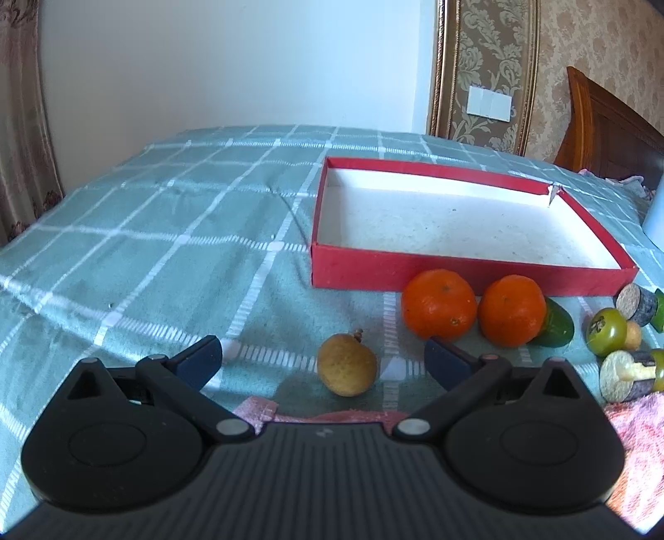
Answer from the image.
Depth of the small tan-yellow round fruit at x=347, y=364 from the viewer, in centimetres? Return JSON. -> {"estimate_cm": 13.0}
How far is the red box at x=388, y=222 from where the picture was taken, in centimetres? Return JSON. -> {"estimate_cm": 27.8}
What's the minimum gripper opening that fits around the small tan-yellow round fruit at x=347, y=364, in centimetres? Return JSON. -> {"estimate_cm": 2.7}
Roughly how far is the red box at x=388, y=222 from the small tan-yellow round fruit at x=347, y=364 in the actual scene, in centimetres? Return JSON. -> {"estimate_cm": 17.6}
